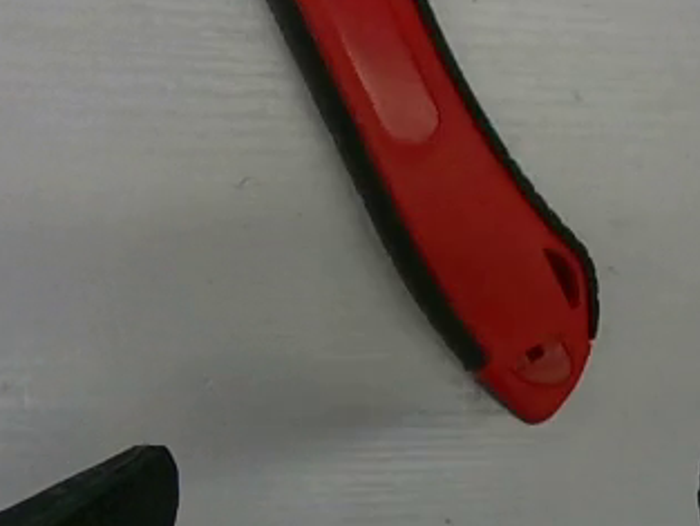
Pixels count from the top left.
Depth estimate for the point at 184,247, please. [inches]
That's 8.1 inches.

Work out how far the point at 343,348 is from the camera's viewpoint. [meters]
Approximately 0.212 meters.

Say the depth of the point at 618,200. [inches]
Approximately 8.6 inches.

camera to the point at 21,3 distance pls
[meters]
Around 0.196 meters.

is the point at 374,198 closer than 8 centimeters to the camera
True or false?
False.

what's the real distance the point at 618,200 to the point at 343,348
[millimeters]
Around 79 millimeters.

